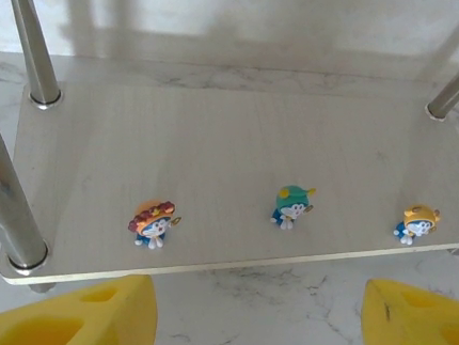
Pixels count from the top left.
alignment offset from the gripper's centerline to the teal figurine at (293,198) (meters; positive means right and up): [0.026, -0.128]
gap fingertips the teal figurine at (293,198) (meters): 0.270
